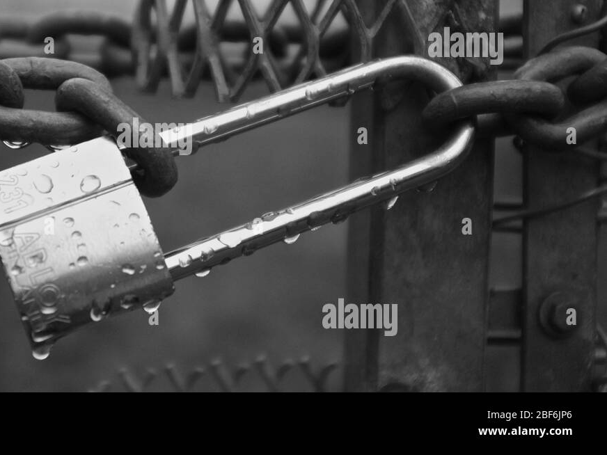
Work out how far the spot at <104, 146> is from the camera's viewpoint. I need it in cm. about 31.0 cm
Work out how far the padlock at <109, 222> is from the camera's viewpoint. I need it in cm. about 30.7 cm
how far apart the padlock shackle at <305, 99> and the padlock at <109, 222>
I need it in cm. about 6.0 cm
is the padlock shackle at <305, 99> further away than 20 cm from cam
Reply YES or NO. YES
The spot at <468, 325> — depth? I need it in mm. about 364 mm
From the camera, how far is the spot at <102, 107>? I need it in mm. about 306 mm
